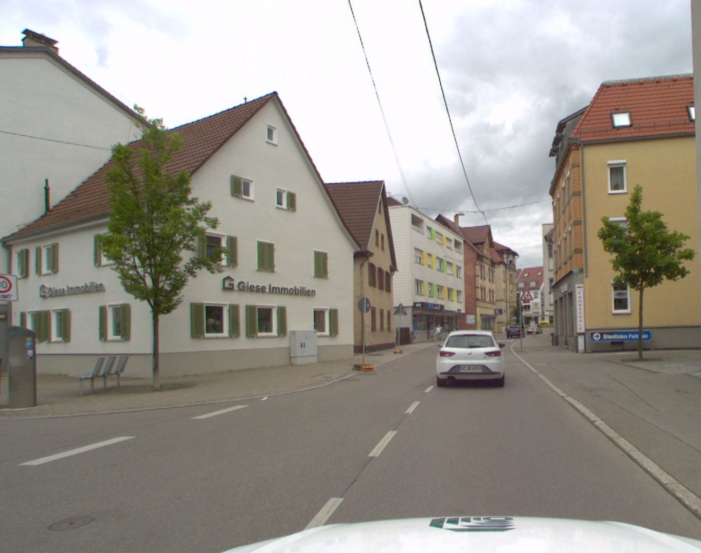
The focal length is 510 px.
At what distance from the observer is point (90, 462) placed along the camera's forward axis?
6727 millimetres

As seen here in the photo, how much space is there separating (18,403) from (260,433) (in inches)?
281

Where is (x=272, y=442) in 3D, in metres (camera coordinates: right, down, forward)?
(-0.99, 2.23, 7.15)

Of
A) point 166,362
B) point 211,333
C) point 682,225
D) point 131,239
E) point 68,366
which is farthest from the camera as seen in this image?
point 682,225

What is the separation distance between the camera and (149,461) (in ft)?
21.5

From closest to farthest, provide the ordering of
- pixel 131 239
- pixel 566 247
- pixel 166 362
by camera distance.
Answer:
pixel 131 239
pixel 166 362
pixel 566 247

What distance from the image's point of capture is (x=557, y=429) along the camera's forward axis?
6935 mm

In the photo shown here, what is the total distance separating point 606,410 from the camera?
779 centimetres

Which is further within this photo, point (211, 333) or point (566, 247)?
point (566, 247)

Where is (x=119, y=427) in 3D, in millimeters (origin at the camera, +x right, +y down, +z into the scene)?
(-3672, 2517, 9354)

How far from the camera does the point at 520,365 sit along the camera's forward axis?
18.9 metres

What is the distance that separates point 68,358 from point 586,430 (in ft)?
64.5

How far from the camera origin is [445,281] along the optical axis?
57056 millimetres

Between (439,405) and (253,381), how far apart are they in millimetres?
7785

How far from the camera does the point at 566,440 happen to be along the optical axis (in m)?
6.23

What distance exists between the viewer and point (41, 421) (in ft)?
35.4

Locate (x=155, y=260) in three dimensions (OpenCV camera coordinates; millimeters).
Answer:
(-5055, -353, 15639)

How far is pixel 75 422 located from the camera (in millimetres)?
10178

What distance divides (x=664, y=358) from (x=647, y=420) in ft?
42.3

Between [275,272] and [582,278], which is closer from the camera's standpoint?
[275,272]

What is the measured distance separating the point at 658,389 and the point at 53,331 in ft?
70.0

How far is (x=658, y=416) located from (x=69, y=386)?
16479 mm

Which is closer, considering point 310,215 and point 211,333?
point 211,333
